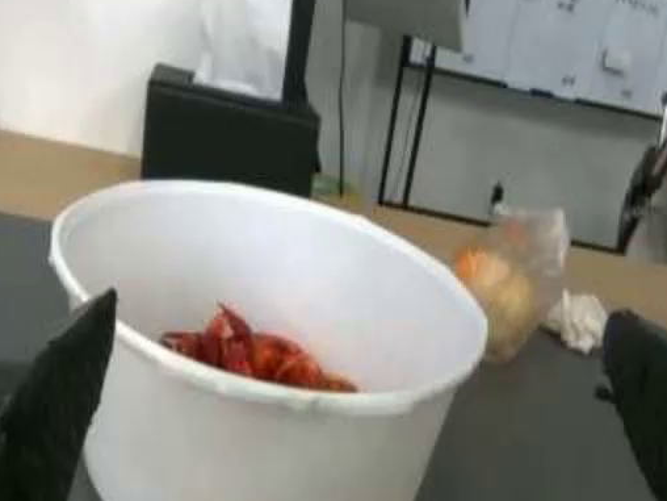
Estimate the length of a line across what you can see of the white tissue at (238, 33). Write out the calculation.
Real size: about 9.7 cm
Endpoints: (203, 29), (286, 39)
Size in pixels = sqrt((286 - 203)^2 + (39 - 29)^2) = 84 px
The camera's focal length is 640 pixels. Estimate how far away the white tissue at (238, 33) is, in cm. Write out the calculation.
Distance from the camera = focal length * real size / size in pixels = 640 * 9.7 / 84 = 73.9 cm
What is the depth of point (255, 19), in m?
0.736
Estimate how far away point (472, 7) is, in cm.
279.3
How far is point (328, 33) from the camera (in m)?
2.934
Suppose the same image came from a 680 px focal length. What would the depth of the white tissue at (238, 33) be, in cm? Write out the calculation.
Distance from the camera = focal length * real size / size in pixels = 680 * 9.7 / 84 = 78.5 cm
